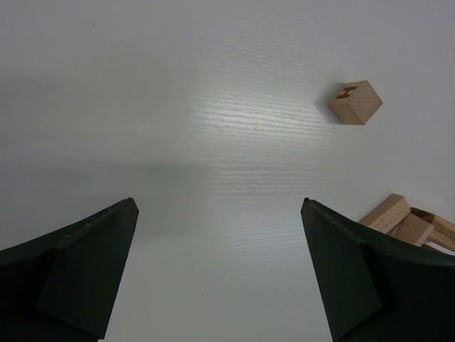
### What's the distance to the small tan cube at 356,102 from the camera position, in centimeters?
It's about 25 centimeters away.

### In the photo, does the small tan cube at 356,102 appear to the left of the hand?
no

